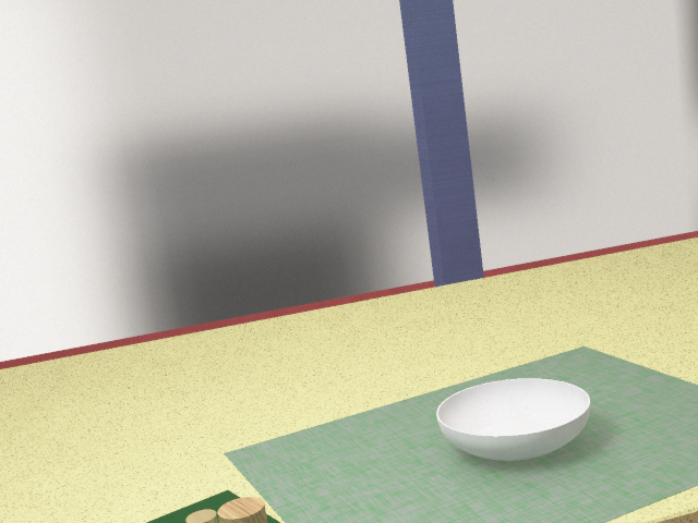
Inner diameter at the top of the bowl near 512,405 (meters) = 0.142
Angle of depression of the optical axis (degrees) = 11
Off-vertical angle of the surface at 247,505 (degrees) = 90
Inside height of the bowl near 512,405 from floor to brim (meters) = 0.035
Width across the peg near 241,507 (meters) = 0.039
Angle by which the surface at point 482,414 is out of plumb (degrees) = 50
